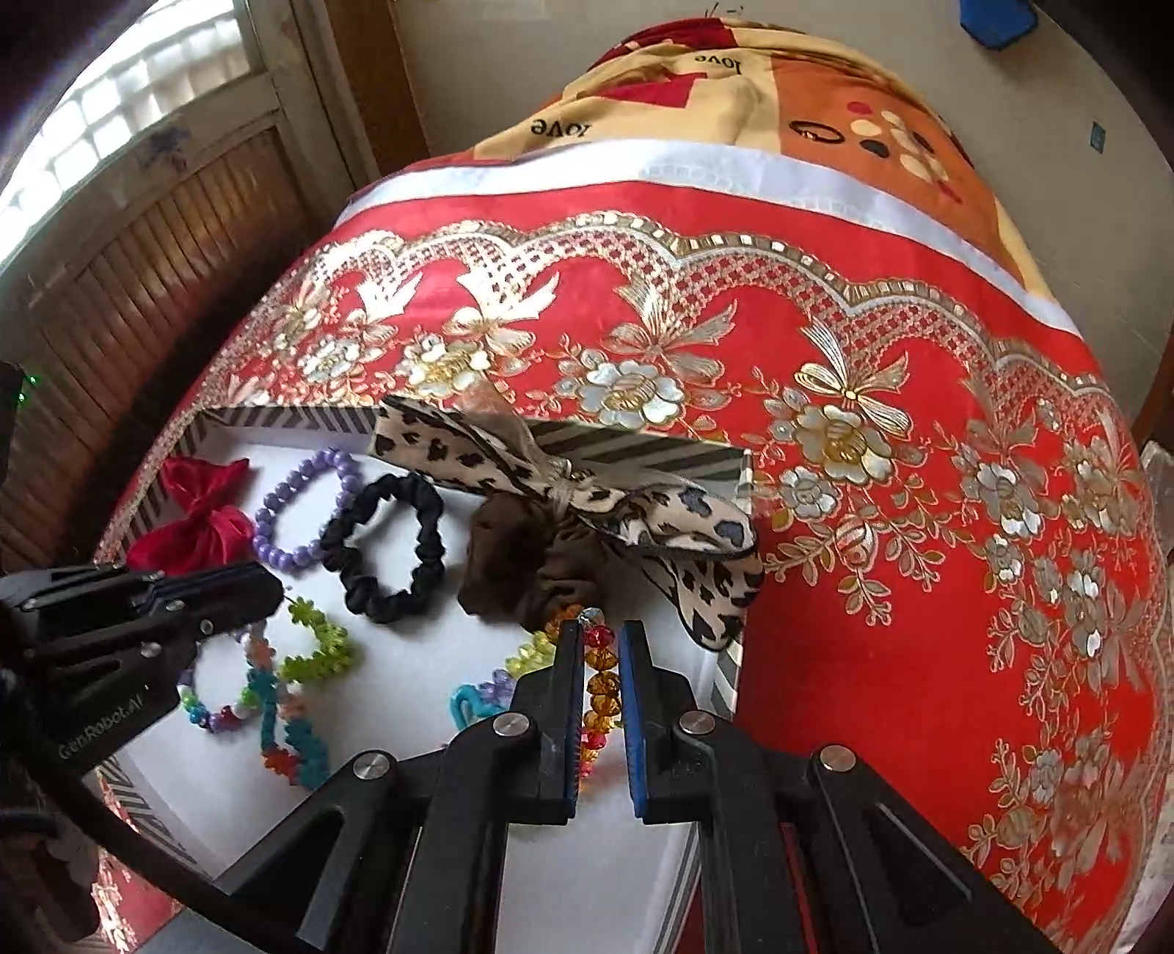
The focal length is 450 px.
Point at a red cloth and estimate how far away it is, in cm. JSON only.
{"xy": [213, 534], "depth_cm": 17.9}
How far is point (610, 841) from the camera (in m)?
0.119
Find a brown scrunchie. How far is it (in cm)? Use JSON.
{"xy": [532, 564], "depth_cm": 14.5}
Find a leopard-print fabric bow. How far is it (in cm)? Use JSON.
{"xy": [690, 538], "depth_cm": 10.9}
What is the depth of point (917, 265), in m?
0.199
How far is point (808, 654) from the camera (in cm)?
14.5
